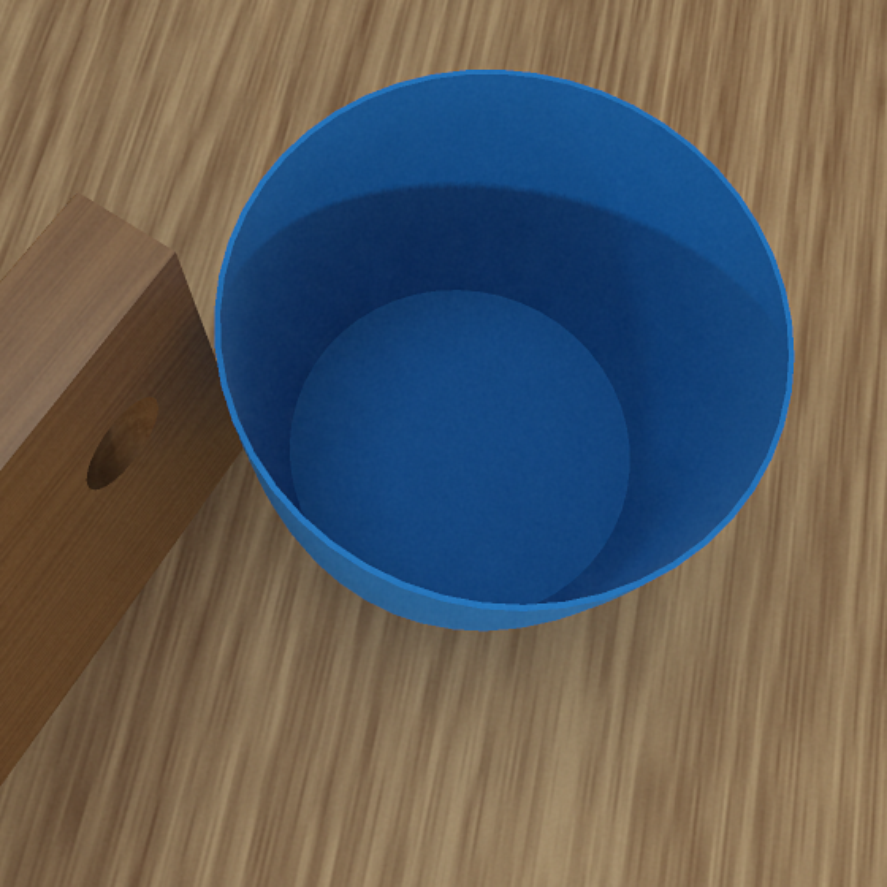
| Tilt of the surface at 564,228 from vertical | 5° |
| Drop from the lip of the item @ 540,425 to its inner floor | 105 mm |
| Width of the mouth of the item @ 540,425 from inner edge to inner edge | 132 mm |
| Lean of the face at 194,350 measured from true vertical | 0° |
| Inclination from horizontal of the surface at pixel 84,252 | 0° |
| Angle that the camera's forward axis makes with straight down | 17° |
